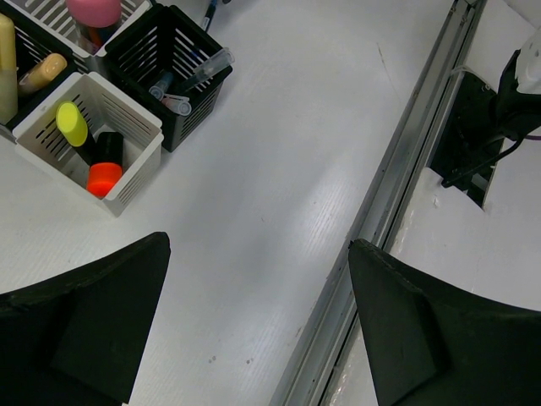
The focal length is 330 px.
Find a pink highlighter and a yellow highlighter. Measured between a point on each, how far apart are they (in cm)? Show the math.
Pink highlighter: pixel (96, 17), depth: about 27.0 cm
Yellow highlighter: pixel (49, 68), depth: about 25.5 cm
Offset in the image plane: about 5.6 cm
Depth offset = 27.0 - 25.5 = 1.5 cm
Distance = sqrt(offset in the image plane^2 + depth offset^2) = sqrt(5.6^2 + 1.5^2) = 5.8 cm
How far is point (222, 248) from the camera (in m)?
0.381
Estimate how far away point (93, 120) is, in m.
0.328
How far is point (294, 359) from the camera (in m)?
0.389
